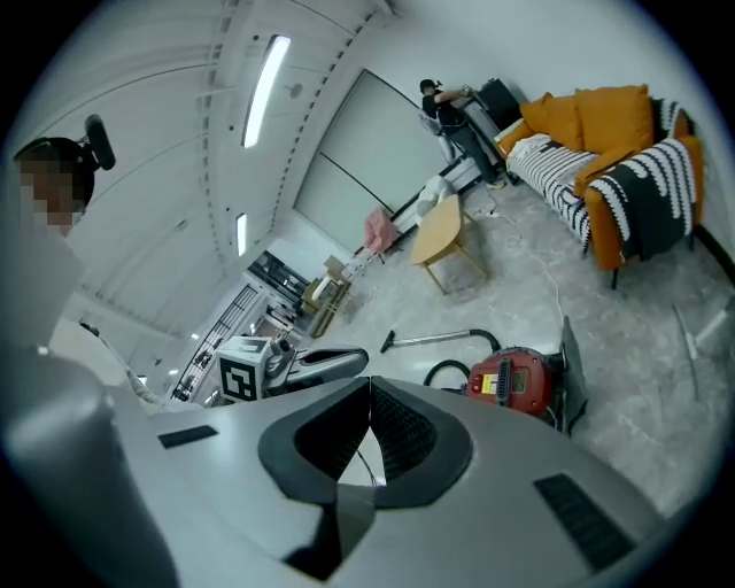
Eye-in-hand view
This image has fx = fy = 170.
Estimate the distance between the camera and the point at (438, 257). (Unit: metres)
1.22 m
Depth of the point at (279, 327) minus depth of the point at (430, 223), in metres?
4.87 m
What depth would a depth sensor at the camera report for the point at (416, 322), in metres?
1.62 m
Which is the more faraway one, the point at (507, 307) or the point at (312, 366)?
The point at (507, 307)
